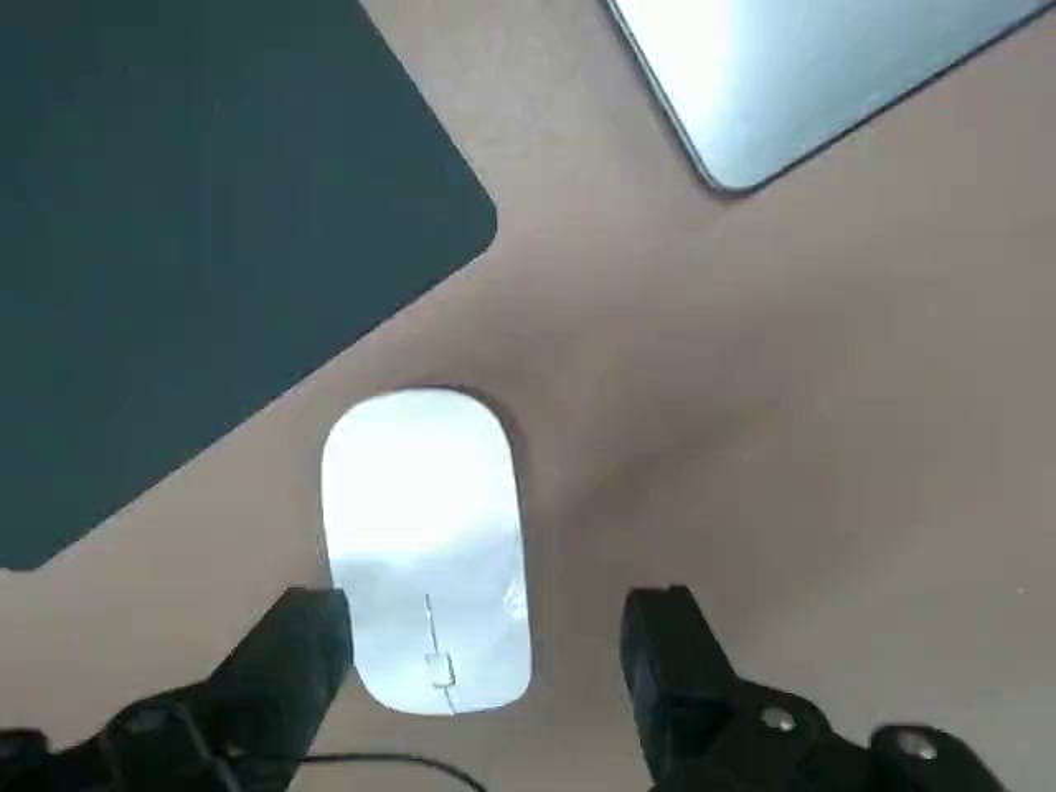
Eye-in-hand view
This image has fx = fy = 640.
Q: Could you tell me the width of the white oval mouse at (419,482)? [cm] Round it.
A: 6
